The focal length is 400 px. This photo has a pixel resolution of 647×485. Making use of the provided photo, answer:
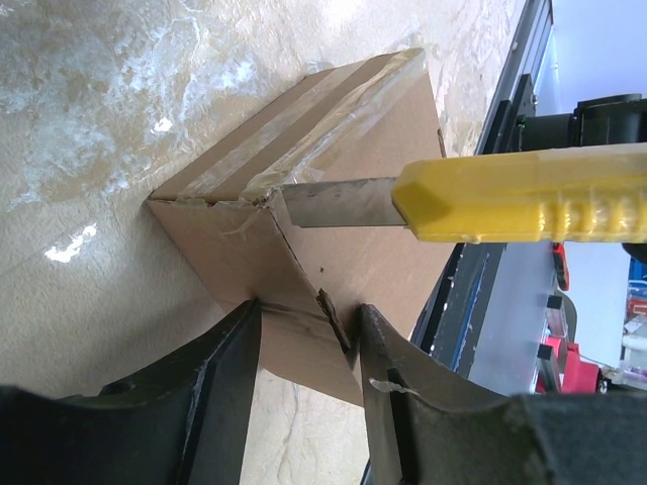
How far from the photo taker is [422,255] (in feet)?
0.596

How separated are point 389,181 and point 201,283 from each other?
100 millimetres

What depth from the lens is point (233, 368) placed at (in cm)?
9.8

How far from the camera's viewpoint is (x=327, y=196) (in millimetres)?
99

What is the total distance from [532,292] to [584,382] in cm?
47.5

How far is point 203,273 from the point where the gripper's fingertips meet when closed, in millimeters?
43

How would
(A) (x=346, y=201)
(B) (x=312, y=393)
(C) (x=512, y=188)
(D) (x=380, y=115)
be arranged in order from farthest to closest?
(B) (x=312, y=393) → (D) (x=380, y=115) → (A) (x=346, y=201) → (C) (x=512, y=188)

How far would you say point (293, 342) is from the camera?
0.150 m

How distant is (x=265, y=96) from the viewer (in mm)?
176

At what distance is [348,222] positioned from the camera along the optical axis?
9.7 centimetres

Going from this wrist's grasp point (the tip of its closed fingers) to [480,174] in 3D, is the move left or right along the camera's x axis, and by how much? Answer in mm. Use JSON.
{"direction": "right", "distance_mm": 38}

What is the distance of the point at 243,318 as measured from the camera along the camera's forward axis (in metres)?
0.122

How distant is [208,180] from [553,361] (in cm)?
90.2

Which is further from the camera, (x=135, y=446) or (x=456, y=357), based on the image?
(x=456, y=357)

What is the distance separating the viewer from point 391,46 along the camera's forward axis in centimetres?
26.0

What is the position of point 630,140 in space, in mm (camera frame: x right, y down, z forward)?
(308, -107, 399)

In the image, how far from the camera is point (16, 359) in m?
0.111

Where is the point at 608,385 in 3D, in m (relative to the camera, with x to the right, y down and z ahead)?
(0.716, 0.360, 1.002)

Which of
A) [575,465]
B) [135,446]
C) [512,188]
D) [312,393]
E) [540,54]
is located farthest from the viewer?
[540,54]

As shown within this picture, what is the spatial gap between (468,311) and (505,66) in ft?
1.000

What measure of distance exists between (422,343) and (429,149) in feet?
0.746

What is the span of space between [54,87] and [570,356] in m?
1.171

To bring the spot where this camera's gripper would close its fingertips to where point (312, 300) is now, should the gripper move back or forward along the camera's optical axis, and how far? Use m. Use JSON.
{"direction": "back", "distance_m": 0.027}

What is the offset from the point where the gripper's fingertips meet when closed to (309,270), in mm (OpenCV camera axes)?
(2, -17, -31)

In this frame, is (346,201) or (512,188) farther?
(346,201)

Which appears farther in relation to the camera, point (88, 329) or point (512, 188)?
point (88, 329)

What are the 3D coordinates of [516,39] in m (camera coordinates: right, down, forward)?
(0.244, -0.269, 0.510)
